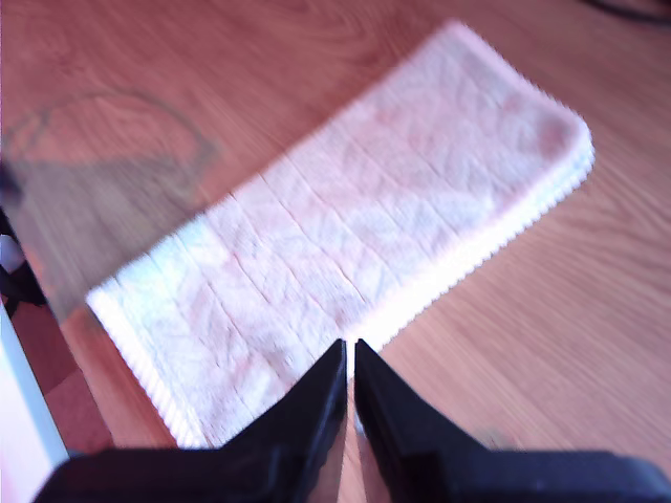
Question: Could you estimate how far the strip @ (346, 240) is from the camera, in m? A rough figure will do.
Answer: roughly 0.27m

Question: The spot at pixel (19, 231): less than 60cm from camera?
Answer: yep

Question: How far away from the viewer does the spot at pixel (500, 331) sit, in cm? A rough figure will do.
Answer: roughly 24cm

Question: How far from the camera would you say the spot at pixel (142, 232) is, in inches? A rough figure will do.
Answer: roughly 12in

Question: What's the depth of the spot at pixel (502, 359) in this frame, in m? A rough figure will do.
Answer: roughly 0.24m

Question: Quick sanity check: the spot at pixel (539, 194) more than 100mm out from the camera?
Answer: yep

